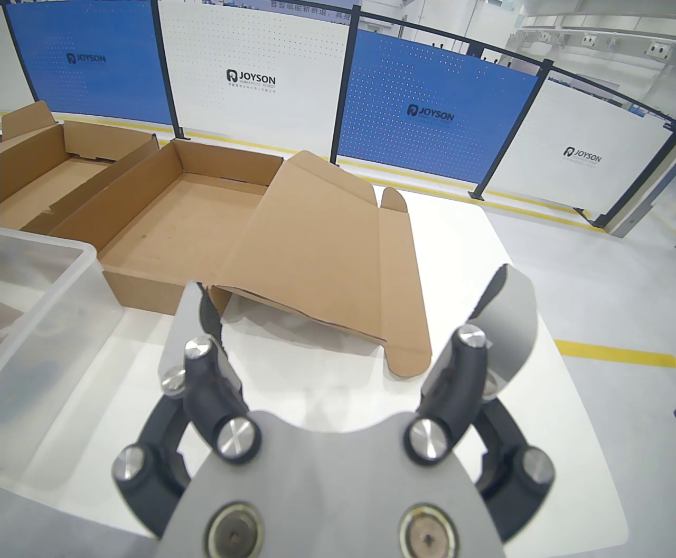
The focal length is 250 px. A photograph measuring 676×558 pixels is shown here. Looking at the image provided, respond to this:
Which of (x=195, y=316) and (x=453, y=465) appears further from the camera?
(x=195, y=316)

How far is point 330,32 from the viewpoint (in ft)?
5.721

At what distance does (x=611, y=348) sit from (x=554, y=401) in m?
1.714

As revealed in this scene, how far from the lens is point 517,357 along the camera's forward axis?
0.259ft

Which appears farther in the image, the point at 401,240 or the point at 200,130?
the point at 200,130

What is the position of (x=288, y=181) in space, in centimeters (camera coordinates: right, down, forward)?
(-8.3, -14.7, 42.3)

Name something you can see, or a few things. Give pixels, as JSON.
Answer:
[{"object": "clear plastic bin", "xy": [31, 297]}]

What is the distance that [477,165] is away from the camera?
2297mm

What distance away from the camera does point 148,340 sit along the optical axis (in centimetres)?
27.3

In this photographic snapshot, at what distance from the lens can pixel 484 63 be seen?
5.748 feet

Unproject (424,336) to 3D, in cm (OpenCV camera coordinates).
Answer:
(11.4, 8.7, 32.8)

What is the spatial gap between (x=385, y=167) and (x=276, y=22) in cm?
140.4

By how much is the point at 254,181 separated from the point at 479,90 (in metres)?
2.228

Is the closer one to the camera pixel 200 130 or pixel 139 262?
pixel 139 262

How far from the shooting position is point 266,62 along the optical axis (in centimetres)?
189.9

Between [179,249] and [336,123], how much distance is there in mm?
2205

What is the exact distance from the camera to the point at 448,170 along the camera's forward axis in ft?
7.809

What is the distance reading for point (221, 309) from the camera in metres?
0.296
